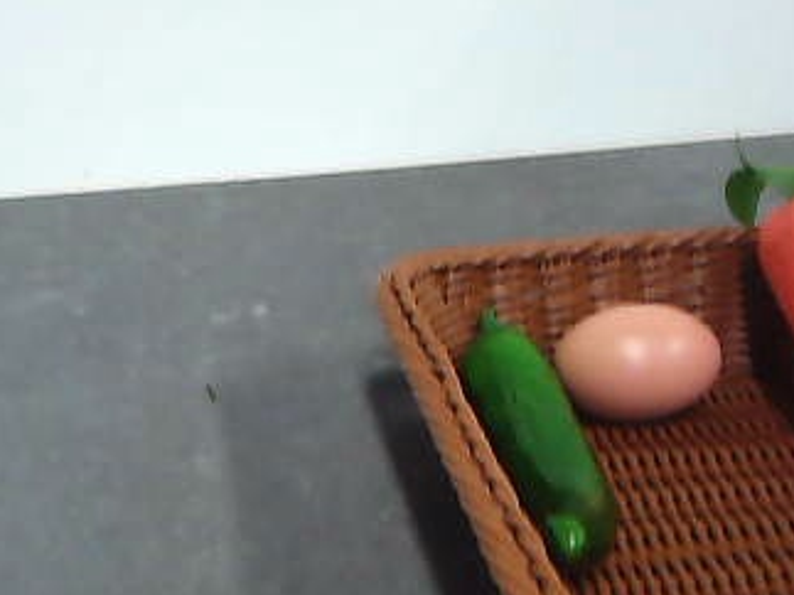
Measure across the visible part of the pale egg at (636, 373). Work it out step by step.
Physical span ≈ 4.6 cm
Opposite edges: (636, 303), (636, 419)
Span in the image = 419 - 303 = 116 px
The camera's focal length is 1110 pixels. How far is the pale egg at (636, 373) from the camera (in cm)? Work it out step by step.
Depth = focal length × physical span / span in the image = 1110 × 4.6 / 116 = 44.0 cm
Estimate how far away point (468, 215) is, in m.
0.675
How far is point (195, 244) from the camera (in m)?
0.663
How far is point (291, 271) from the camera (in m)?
0.620
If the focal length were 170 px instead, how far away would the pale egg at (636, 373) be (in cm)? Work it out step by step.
Depth = focal length × physical span / span in the image = 170 × 4.6 / 116 = 6.7 cm
